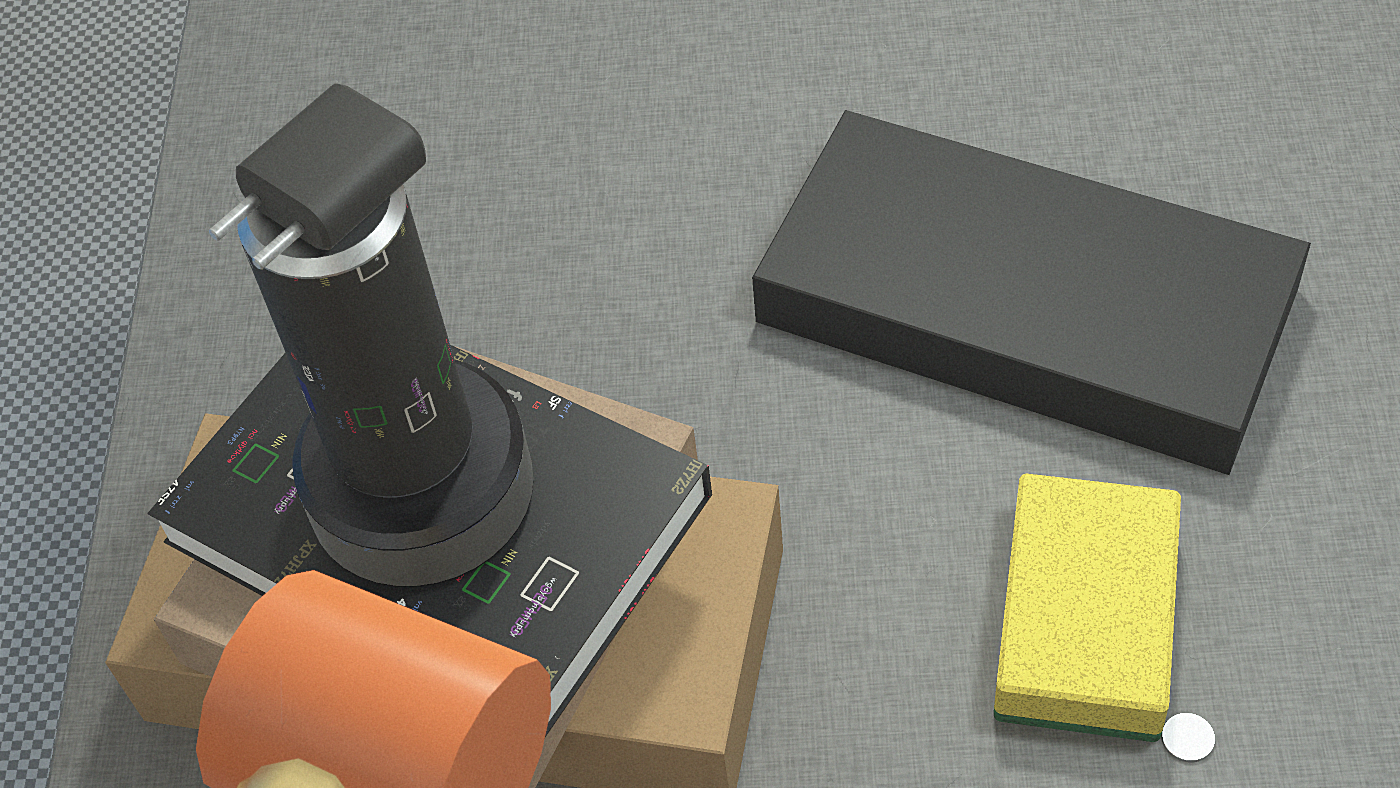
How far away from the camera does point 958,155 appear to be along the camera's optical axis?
942 millimetres

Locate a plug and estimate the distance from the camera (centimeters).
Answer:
(325, 171), 60.3 centimeters

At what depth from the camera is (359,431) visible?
679mm

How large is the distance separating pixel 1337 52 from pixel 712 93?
0.315 metres

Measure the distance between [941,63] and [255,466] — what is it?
17.09 inches

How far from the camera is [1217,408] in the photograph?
0.851 metres

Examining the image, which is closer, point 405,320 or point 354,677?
point 354,677

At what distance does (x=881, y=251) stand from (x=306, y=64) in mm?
341

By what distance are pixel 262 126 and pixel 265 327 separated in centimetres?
13.1

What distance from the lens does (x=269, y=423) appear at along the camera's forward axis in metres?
0.784

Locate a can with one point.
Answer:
[368,349]

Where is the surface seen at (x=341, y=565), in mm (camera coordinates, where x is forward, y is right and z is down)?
(738, -132, 63)

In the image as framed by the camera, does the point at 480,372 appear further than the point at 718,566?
No

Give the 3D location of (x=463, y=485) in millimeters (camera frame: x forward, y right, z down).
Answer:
(719, -85, 33)

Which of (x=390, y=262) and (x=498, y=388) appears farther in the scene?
(x=498, y=388)

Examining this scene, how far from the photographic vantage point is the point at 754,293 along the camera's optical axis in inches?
36.20

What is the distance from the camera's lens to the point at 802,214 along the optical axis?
92.8cm

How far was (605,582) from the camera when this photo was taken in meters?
0.732

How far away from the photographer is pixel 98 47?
77.63 inches
